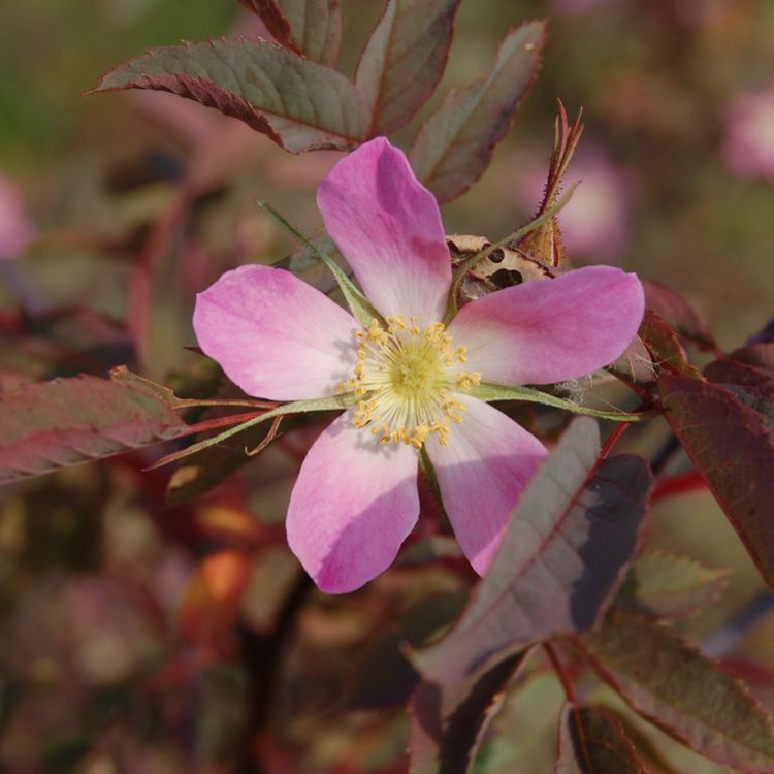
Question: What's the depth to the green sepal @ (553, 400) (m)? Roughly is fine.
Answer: 0.12 m.

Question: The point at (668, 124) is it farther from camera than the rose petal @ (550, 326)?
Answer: Yes.

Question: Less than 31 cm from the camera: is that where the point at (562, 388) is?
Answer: Yes.

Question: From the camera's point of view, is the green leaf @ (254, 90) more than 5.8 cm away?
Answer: Yes.

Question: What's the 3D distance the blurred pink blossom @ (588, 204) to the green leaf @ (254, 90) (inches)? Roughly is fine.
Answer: 13 in.

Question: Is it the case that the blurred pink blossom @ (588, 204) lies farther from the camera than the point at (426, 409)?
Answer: Yes.

